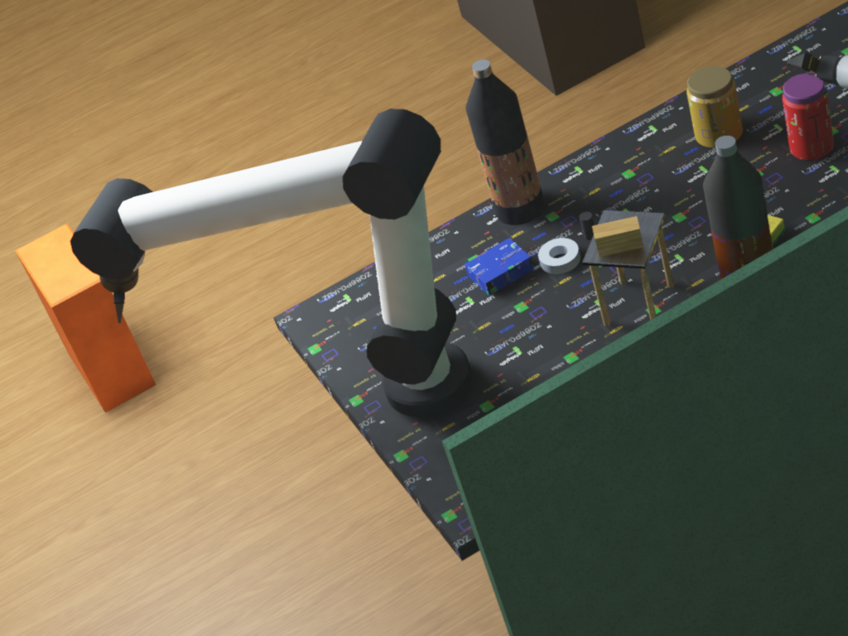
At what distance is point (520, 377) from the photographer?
119.84 inches

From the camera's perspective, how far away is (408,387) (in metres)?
3.036

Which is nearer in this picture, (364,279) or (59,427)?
(364,279)

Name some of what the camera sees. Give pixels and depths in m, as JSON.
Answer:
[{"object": "cylinder", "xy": [587, 224], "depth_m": 3.217}, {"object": "jar", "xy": [714, 105], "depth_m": 3.263}]

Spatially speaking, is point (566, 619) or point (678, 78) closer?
point (566, 619)

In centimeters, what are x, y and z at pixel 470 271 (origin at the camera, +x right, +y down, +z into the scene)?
(7.8, -7.8, 321.9)

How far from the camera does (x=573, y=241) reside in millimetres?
3218

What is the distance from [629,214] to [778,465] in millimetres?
488

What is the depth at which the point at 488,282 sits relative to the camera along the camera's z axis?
3.183 metres

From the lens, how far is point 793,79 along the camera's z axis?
320.1 centimetres

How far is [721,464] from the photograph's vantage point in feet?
8.953

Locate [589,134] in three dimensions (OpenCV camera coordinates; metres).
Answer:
(0.381, -0.423, 4.442)

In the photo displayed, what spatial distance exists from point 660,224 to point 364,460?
3.530 ft

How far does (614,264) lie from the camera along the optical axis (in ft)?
9.721

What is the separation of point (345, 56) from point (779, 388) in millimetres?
2442

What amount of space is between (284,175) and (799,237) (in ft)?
2.441

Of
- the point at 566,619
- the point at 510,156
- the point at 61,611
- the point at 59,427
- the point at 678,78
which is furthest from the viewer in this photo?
the point at 678,78

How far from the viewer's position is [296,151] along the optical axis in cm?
466.8
